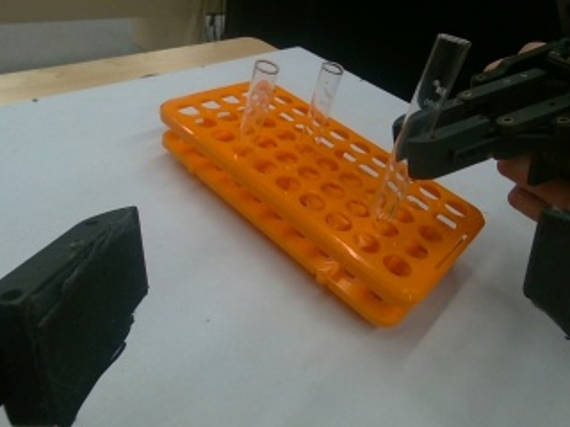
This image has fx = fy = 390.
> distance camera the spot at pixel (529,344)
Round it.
10 in.
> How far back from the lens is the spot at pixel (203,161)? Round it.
12 in.
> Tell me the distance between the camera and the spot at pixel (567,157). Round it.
7 in.
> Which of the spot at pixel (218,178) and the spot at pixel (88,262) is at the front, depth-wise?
The spot at pixel (88,262).
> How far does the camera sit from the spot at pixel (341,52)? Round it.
50 in.
